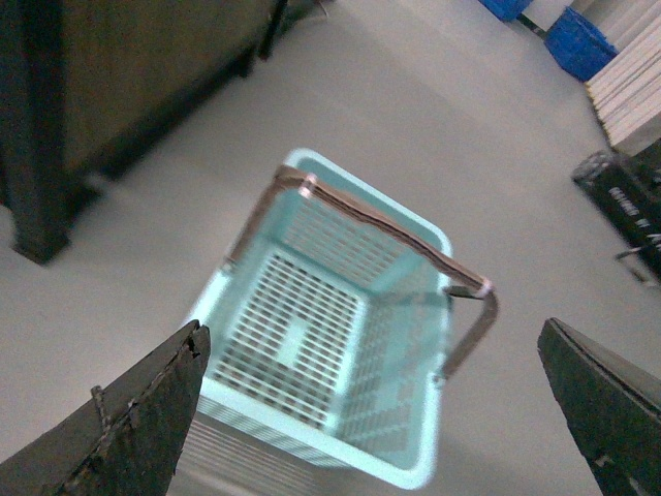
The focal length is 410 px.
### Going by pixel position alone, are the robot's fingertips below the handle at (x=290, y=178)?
Yes

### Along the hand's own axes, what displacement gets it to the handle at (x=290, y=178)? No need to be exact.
48 millimeters left; 70 millimeters down; 304 millimeters forward

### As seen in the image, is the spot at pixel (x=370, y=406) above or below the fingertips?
Below

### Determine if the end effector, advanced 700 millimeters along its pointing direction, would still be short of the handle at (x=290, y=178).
No

